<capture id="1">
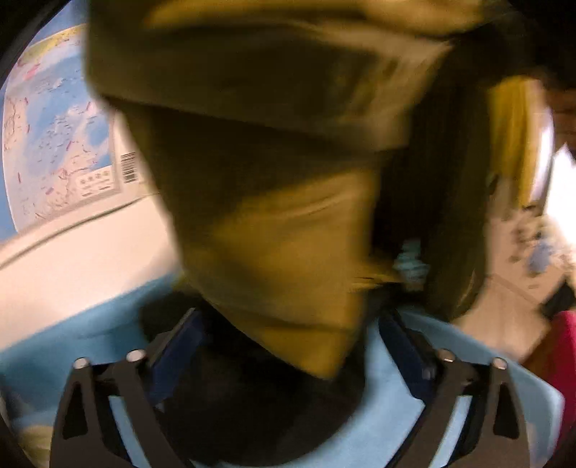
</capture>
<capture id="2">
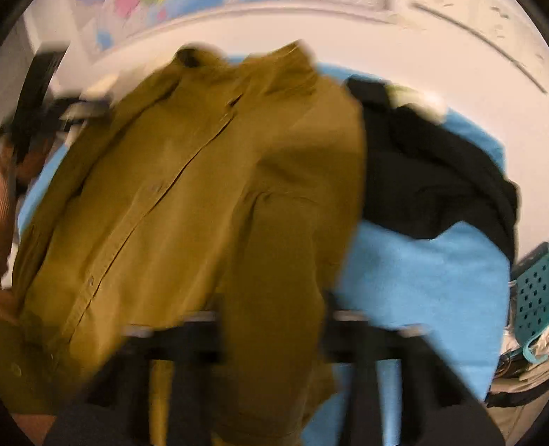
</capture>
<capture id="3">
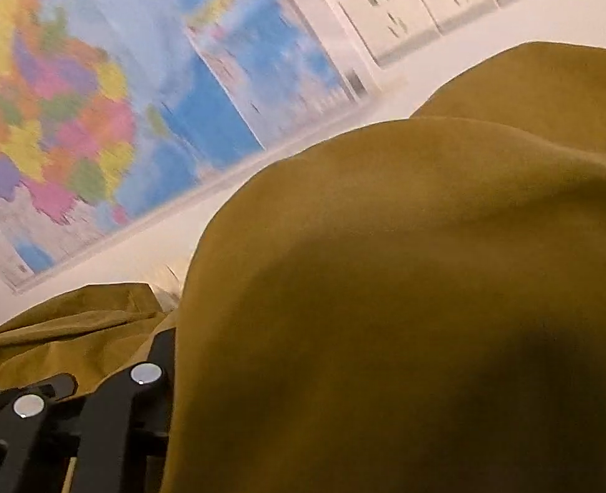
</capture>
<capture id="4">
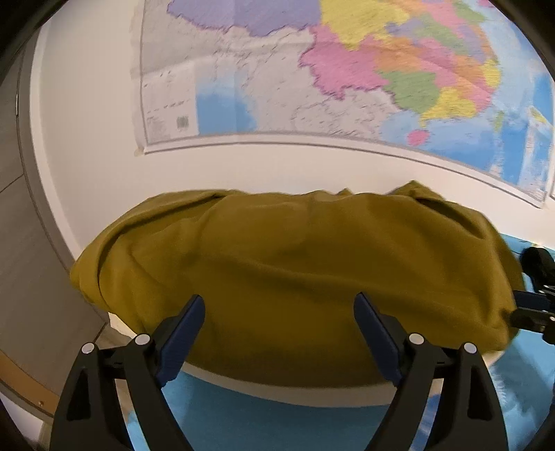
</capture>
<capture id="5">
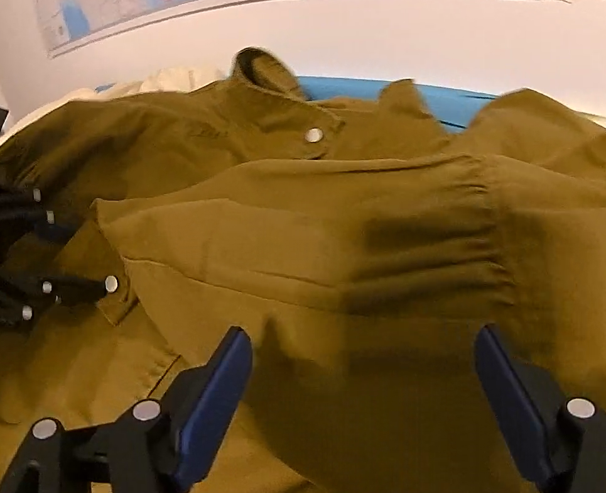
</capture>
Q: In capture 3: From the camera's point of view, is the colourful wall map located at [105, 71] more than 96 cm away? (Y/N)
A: N
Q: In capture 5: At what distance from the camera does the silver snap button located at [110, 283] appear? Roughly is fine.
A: ~25 cm
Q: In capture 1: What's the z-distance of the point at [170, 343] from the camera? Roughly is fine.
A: ~8 cm
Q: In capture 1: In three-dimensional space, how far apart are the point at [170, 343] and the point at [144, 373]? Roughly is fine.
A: ~2 cm
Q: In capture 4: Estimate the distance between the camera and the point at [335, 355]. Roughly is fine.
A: ~12 cm
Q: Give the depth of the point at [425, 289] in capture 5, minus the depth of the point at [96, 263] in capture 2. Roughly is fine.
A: -2 cm
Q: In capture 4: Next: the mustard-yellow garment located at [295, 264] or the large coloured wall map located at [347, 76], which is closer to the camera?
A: the mustard-yellow garment
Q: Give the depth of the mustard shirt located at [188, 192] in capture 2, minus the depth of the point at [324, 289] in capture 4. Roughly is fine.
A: 4 cm
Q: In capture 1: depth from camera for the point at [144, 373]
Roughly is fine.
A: ~5 cm
